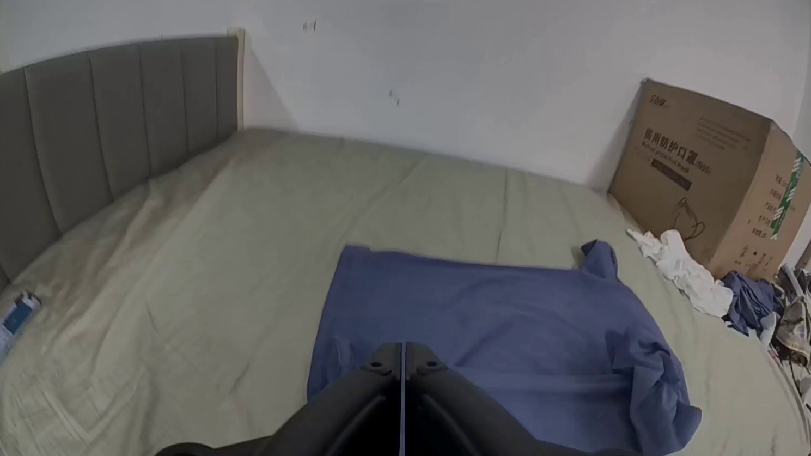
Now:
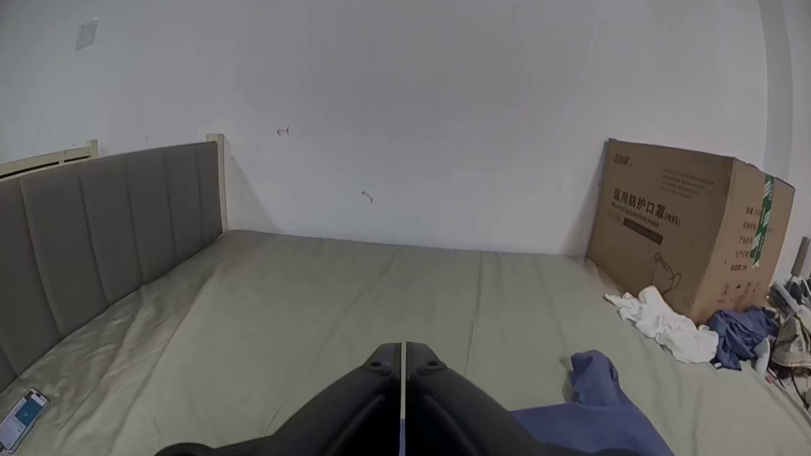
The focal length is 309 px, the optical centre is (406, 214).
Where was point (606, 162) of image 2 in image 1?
[641, 101]
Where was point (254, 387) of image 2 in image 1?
[266, 274]
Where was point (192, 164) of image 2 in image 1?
[211, 58]
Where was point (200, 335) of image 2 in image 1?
[210, 223]
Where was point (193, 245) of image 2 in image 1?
[206, 139]
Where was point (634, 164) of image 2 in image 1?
[670, 107]
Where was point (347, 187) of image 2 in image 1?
[374, 87]
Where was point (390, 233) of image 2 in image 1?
[414, 138]
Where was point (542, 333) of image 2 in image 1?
[568, 252]
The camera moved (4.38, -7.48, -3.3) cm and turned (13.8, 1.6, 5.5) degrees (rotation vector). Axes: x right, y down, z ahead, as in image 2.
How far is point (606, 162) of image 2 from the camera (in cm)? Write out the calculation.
Match in image 1: (641, 101)
Lens distortion: too large to triangulate
Estimated depth ≈ 107.0 cm
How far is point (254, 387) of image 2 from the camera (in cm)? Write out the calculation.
Match in image 1: (266, 274)
Lens distortion: too large to triangulate
Estimated depth ≈ 42.0 cm
